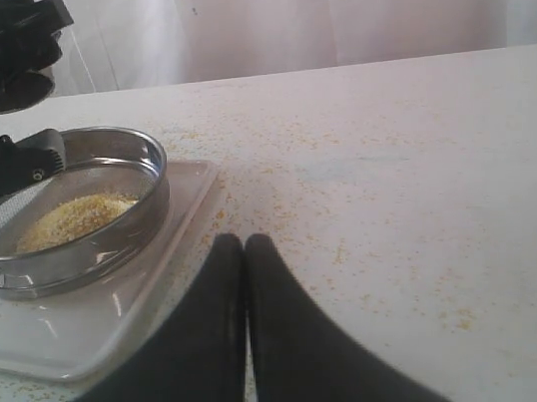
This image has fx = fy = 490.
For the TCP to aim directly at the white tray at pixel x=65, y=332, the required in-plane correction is 4.7 inches left and 7.0 inches down.
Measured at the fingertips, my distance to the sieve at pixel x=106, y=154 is 17.6 inches.
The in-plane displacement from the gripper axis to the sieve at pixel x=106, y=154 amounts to 5.4 inches left and 5.0 inches down.
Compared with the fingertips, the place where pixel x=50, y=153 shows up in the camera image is higher.
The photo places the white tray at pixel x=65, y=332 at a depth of 14.0 inches.
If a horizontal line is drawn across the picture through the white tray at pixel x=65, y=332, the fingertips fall above it.
